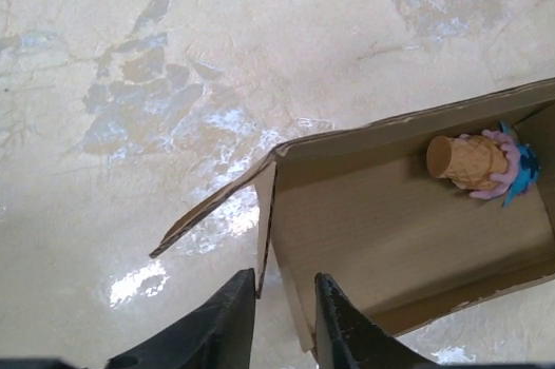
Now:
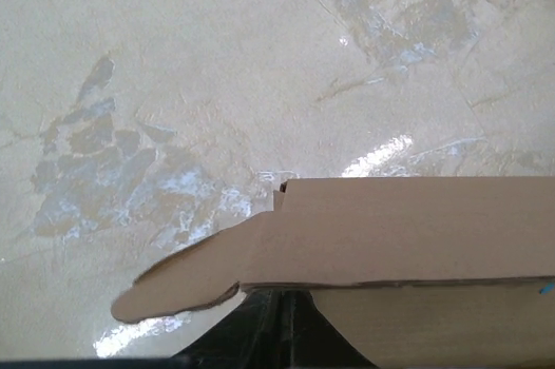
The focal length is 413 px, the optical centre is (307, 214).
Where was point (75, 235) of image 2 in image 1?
[121, 156]
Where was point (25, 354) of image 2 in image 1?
[67, 260]
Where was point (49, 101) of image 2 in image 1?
[105, 29]
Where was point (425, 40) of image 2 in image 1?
[461, 16]
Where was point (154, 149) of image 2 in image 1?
[202, 85]
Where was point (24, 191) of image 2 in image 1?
[76, 110]
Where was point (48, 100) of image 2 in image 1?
[104, 27]
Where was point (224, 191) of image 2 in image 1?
[264, 131]
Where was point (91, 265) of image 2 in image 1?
[134, 185]
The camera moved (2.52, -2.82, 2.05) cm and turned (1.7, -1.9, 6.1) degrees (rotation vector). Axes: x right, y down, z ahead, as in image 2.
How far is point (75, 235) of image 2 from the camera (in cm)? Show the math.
In image 1: (121, 156)
Lens distortion: small
Without the rotation = (121, 156) rotated by (-1.7, 1.9, -6.1) degrees = (133, 188)
Disparity in x = 133 - 75 = 58 px
Pixels from centre = 133 - 307 = -174 px
Depth = (focal length * move right - pixels from centre * move ahead) / disparity = (413 * 2.52 - (-174) * 2.05) / 58 = (1040.76 - (-356.7)) / 58 = 1397.46 / 58 = 24.1 cm
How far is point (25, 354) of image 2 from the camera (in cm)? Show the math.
In image 1: (67, 260)
Lens distortion: small
Without the rotation = (67, 260) rotated by (-1.7, 1.9, -6.1) degrees = (91, 296)
Disparity in x = 91 - 25 = 66 px
Pixels from centre = 91 - 307 = -216 px
Depth = (focal length * move right - pixels from centre * move ahead) / disparity = (413 * 2.52 - (-216) * 2.05) / 66 = (1040.76 - (-442.8)) / 66 = 1483.56 / 66 = 22.5 cm
